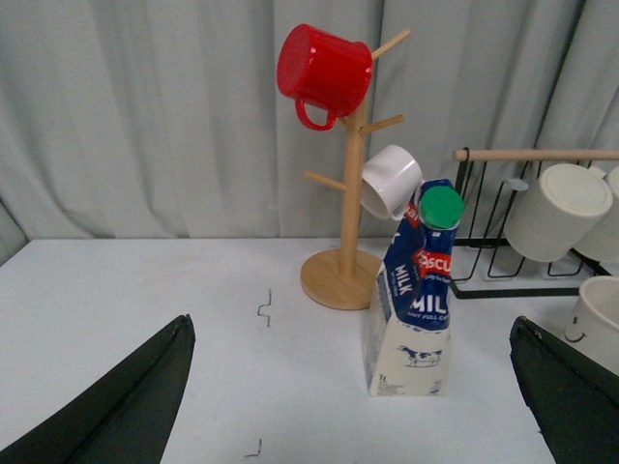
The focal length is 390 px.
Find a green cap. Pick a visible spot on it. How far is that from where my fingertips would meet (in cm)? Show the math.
Where the fingertips would meet: pixel (343, 319), depth: about 10.2 cm
Green cap: pixel (441, 207), depth: about 27.2 cm
Forward = object depth - fingertip depth = 27.2 - 10.2 = 17.0 cm
Right of the fingertips: about 8.4 cm
Down from the fingertips: about -4.3 cm
Distance = sqrt(forward^2 + right^2 + down^2) = sqrt(17.0^2 + 8.4^2 + (-4.3)^2) = 19.4 cm
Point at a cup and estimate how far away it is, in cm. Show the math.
Location: (323, 68)
Edge pixels: (305, 126), (335, 36)
Span in pixels = sqrt((335 - 305)^2 + (126 - 36)^2) = 95 px
True span: about 8.2 cm
Depth = focal length * true span / span in pixels = 390 * 8.2 / 95 = 33.7 cm
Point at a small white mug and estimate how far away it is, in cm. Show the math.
Location: (553, 215)
Edge pixels: (518, 253), (597, 168)
Span in pixels = sqrt((597 - 518)^2 + (253 - 168)^2) = 116 px
True span: about 13.0 cm
Depth = focal length * true span / span in pixels = 390 * 13.0 / 116 = 43.7 cm
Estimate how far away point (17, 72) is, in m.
0.447
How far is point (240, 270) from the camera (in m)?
0.548
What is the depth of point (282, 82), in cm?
36.0
